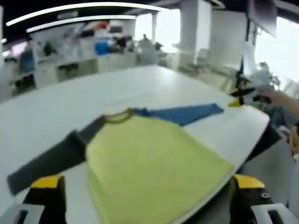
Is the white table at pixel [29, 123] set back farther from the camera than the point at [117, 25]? no
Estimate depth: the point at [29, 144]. 36.7 cm
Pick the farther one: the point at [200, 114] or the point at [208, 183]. the point at [200, 114]
